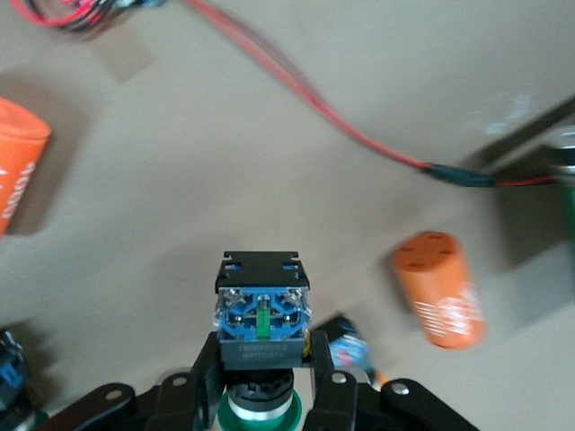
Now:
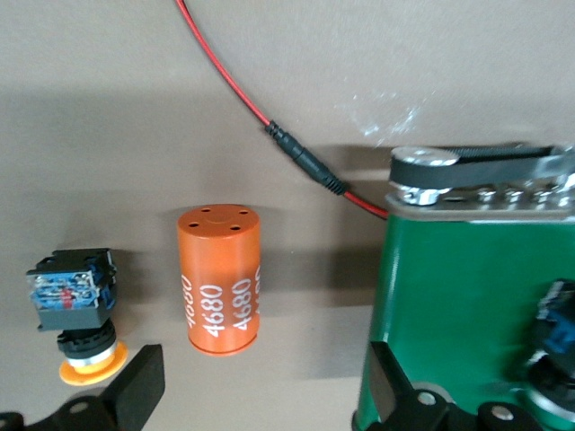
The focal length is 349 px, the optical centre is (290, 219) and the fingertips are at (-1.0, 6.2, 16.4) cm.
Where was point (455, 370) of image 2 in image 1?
out of view
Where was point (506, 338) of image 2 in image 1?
out of view
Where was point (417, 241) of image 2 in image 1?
out of view
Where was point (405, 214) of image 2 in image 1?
out of view
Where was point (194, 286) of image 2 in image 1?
[435, 306]
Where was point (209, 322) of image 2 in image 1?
[457, 326]
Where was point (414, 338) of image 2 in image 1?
out of view
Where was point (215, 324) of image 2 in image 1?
[461, 325]
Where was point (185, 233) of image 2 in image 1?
[413, 273]
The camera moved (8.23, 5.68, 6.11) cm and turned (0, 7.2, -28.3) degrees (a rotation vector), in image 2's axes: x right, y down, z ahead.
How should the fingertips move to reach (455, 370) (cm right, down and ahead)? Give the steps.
Same point in image 1: out of view, so can't triangulate
Depth ≈ 19.5 cm
Right of the camera = (x - centre x) · depth / focal length = (455 - 290) · 19.5 / 349 = 9.2 cm
Down from the camera = (y - centre y) · depth / focal length = (370 - 219) · 19.5 / 349 = 8.4 cm
From the fingertips = (right, down, depth) - fingertips = (9.2, 8.4, 19.5) - (-1.0, 6.2, 16.4) = (10.2, 2.2, 3.1) cm
Between the fingers? no
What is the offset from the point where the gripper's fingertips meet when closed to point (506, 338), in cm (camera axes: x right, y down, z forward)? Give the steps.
Same point in image 1: out of view, so can't triangulate
Depth ≈ 18.9 cm
Right of the camera ≈ 11.8 cm
Down from the camera ≈ 6.6 cm
From the fingertips = (right, down, depth) - fingertips = (11.8, 6.6, 18.9) - (-1.0, 6.2, 16.4) = (12.8, 0.4, 2.5) cm
Between the fingers? no
